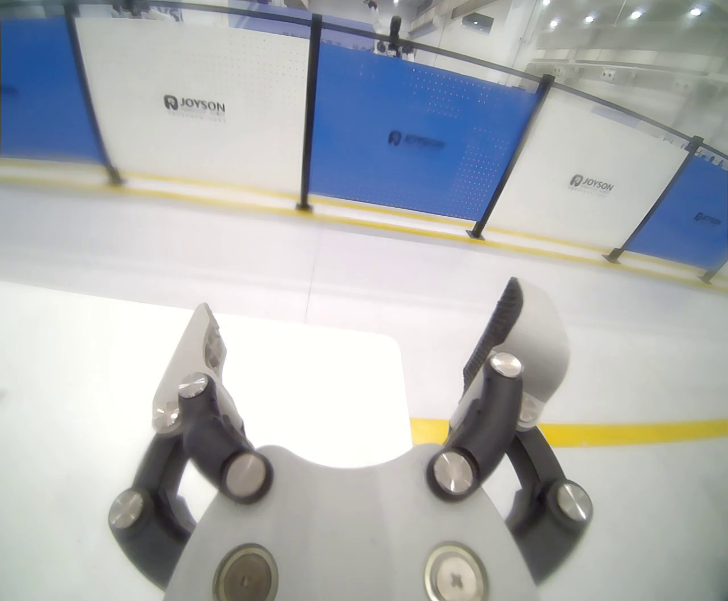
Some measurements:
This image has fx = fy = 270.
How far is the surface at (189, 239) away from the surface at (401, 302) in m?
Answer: 1.29 metres
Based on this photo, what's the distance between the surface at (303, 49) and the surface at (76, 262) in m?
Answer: 1.69 metres
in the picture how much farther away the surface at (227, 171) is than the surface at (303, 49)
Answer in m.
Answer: 0.43 metres
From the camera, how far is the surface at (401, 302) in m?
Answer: 1.51 metres
